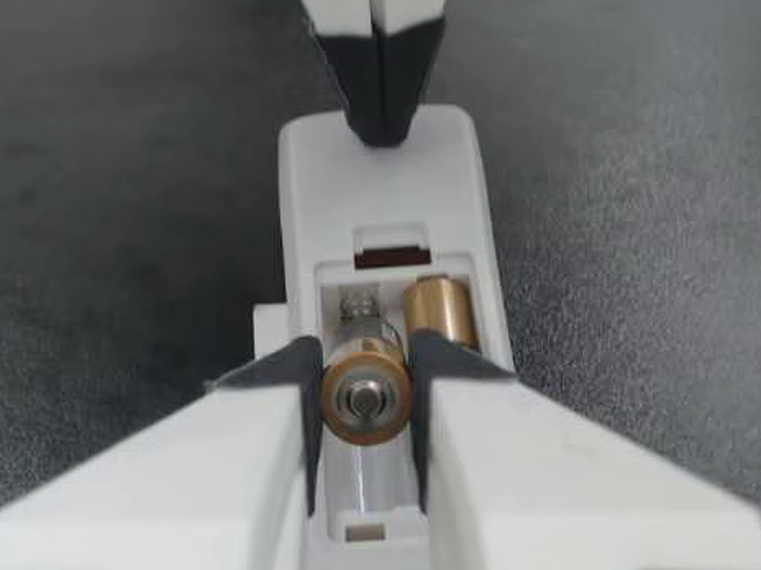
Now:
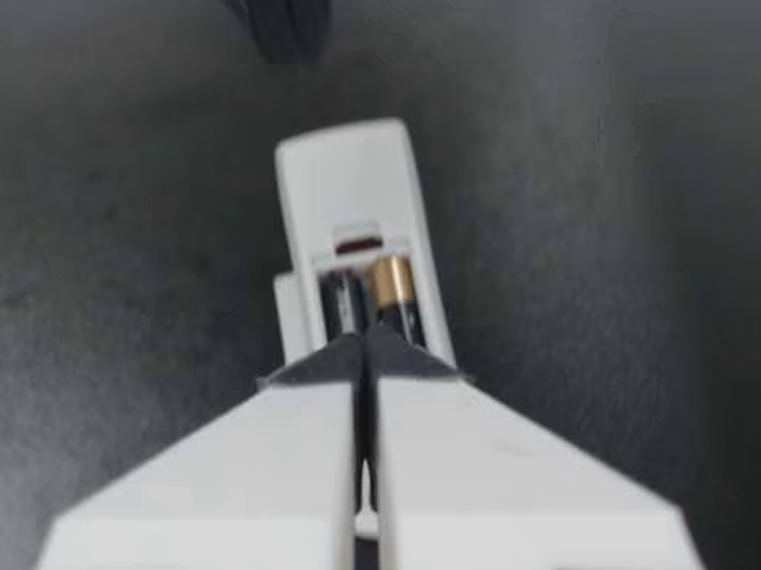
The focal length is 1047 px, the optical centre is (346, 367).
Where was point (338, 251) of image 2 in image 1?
[359, 262]
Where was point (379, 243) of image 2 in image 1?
[424, 255]
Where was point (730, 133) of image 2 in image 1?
out of view
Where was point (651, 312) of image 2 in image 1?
out of view
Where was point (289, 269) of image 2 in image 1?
[277, 295]
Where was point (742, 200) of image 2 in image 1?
out of view
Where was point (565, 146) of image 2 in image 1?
[695, 175]
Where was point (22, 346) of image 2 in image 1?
out of view
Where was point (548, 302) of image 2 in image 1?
[667, 385]
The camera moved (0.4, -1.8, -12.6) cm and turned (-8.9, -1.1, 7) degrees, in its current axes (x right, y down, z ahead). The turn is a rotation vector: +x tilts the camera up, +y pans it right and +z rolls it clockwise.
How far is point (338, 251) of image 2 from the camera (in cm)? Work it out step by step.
In image 1: (359, 262)
Lens distortion: small
Without the rotation = (359, 262) rotated by (8.9, 1.1, -7) degrees = (356, 92)
Shift in y = 92 − 251 = -159 px
Pixels from centre = 92 − 367 = -275 px
Depth = (focal length × move down − pixels from centre × move ahead) ÷ shift = (1047 × (-1.8) − (-275) × (-12.6)) ÷ (-159) = (-1884.6 − 3465) ÷ (-159) = -5349.6 ÷ (-159) = 33.6 cm
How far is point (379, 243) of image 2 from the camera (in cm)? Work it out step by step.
In image 1: (424, 255)
Lens distortion: small
Without the rotation = (424, 255) rotated by (8.9, 1.1, -7) degrees = (422, 76)
Shift in y = 76 − 243 = -167 px
Pixels from centre = 76 − 367 = -291 px
Depth = (focal length × move down − pixels from centre × move ahead) ÷ shift = (1047 × (-1.8) − (-291) × (-12.6)) ÷ (-167) = (-1884.6 − 3666.6) ÷ (-167) = -5551.2 ÷ (-167) = 33.2 cm
